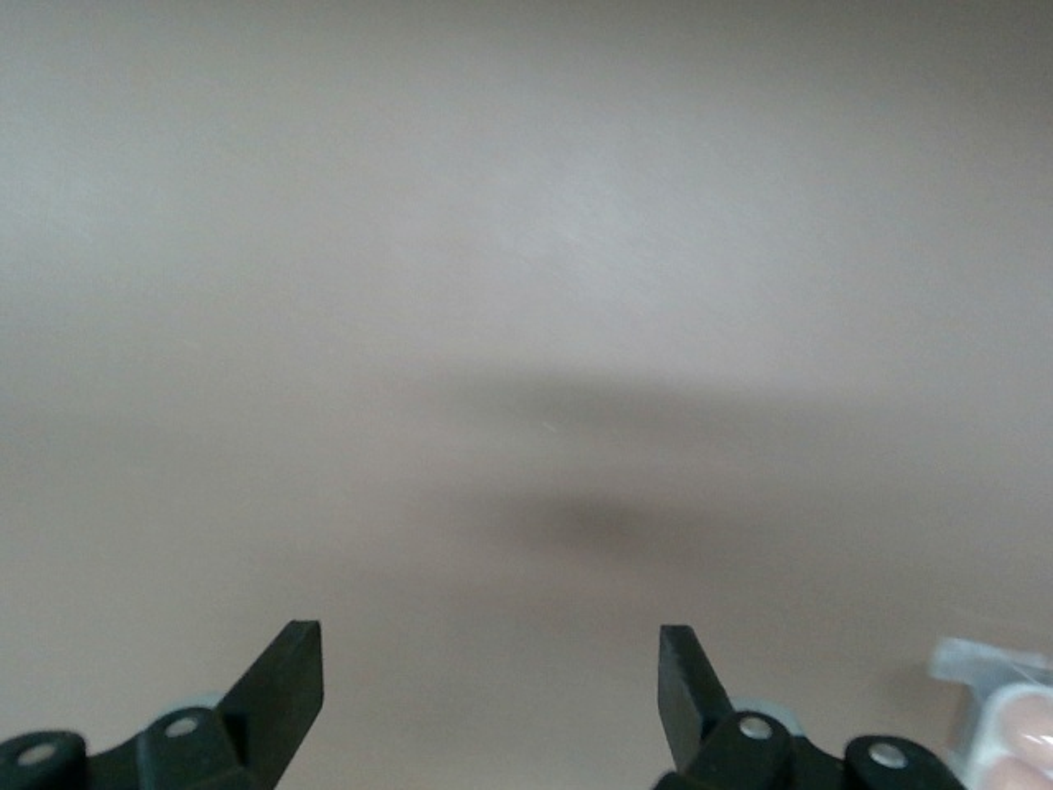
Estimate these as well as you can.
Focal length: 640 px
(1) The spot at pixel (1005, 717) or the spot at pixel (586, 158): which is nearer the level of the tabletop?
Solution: the spot at pixel (586, 158)
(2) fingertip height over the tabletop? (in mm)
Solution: 287 mm
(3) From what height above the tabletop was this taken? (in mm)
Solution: 437 mm
